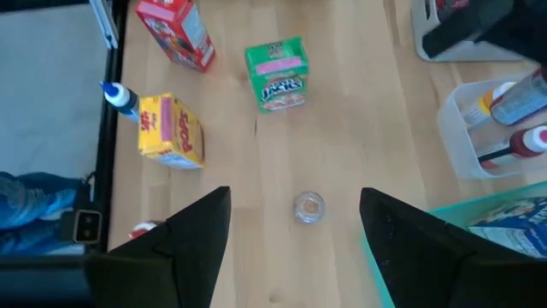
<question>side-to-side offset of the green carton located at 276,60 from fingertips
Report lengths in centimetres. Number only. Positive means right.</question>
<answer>-0.6</answer>
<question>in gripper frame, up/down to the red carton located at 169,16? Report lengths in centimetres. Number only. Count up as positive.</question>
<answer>+9.5</answer>
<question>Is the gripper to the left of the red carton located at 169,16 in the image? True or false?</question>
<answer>False.</answer>
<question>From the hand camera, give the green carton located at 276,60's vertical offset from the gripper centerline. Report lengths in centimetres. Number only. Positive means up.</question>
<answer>+4.2</answer>
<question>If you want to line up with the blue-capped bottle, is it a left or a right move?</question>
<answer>left</answer>
